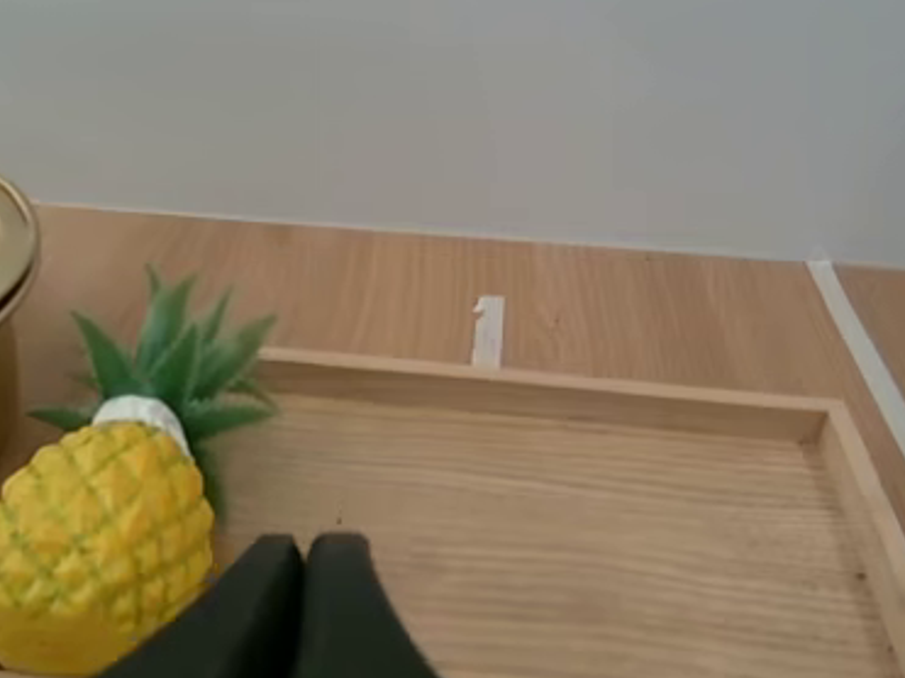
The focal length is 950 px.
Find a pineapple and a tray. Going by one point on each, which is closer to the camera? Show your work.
Pineapple: at (93, 552), depth ~ 22.1 cm
Tray: at (662, 579), depth ~ 28.9 cm
Comparison: 22.1 < 28.9
Answer: pineapple
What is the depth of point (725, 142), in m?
0.454
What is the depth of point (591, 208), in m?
0.479
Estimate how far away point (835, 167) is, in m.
0.454
